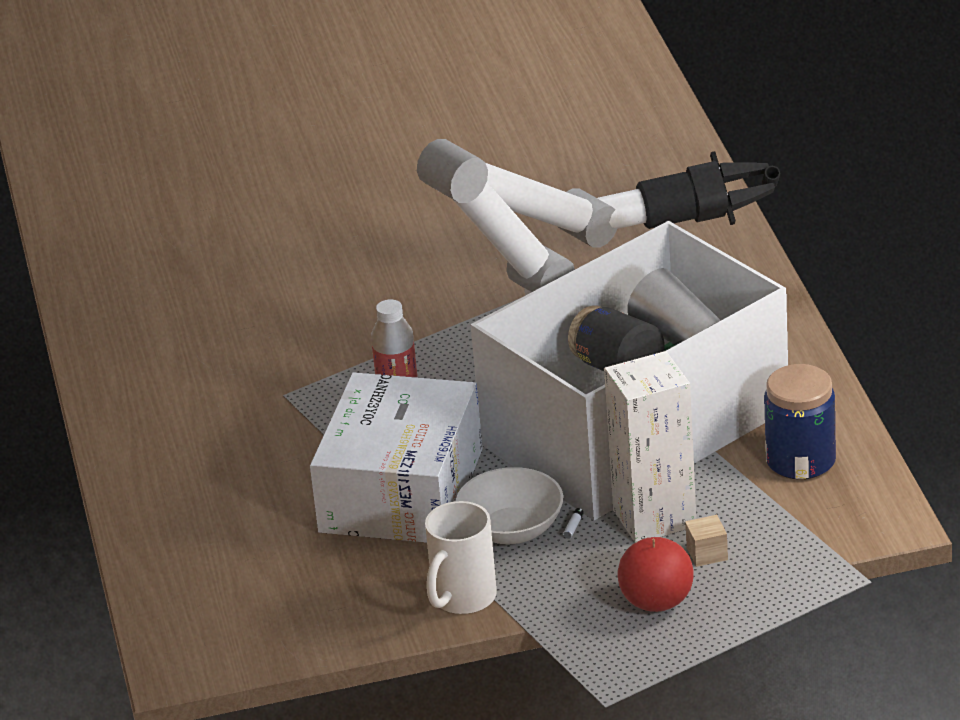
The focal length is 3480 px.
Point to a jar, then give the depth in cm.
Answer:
[612, 337], 394.4 cm

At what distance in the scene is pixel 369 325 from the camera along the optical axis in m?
4.249

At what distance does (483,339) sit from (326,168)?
0.701m

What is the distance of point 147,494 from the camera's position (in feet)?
13.127

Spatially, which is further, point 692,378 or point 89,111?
point 89,111

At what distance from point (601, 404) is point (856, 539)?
319 mm

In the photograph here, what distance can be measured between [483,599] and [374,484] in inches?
7.41

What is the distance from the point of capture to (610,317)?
13.025ft

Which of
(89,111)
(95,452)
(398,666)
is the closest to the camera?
(398,666)

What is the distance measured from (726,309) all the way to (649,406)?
1.079ft

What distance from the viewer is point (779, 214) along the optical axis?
588.7 cm

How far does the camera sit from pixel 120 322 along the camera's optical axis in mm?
4294

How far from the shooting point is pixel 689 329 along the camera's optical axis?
393.5 centimetres

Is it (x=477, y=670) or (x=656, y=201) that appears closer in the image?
(x=656, y=201)

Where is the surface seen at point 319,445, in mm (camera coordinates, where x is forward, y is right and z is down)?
(3890, -179, 96)

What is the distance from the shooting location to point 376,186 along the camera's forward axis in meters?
4.509

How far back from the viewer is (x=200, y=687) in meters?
3.714

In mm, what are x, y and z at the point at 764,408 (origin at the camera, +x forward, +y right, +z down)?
(3920, 321, 55)
